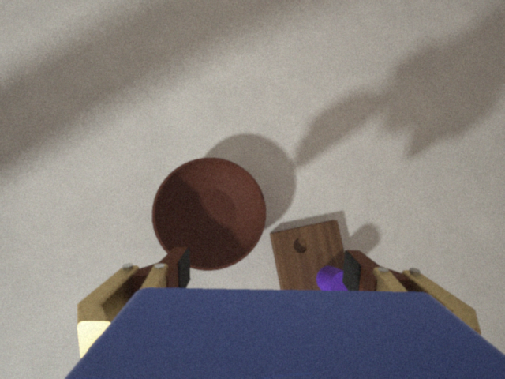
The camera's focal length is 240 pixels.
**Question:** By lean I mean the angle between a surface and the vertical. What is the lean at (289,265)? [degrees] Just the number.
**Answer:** 90

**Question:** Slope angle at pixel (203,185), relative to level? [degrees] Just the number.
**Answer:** 32

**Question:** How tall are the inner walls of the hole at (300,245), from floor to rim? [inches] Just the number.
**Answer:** 0.2

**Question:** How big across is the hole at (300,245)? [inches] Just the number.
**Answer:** 0.6

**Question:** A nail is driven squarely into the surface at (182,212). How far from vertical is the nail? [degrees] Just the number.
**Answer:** 30

